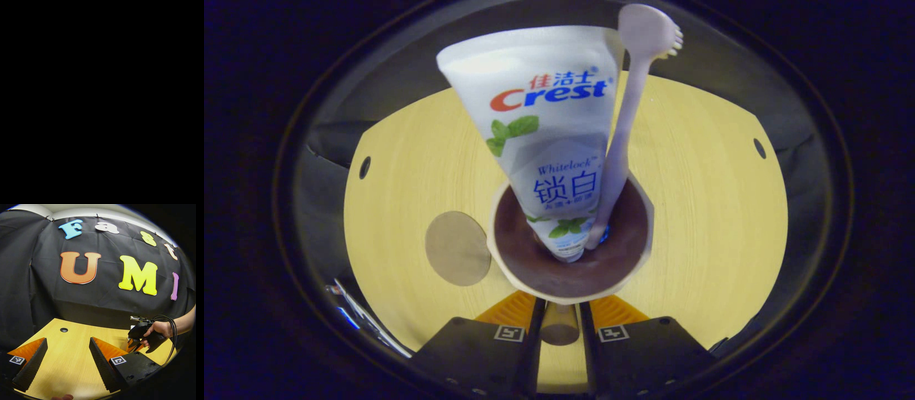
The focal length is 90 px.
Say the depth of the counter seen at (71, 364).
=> Seen from the camera, the counter seen at (71, 364) lies at a depth of 28.1 cm.
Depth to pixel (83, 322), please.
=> Pixel (83, 322) lies at roughly 72.1 cm from the camera.
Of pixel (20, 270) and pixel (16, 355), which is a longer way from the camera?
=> Ranking pixel (20, 270) and pixel (16, 355) by depth, the farther comes out as pixel (20, 270).
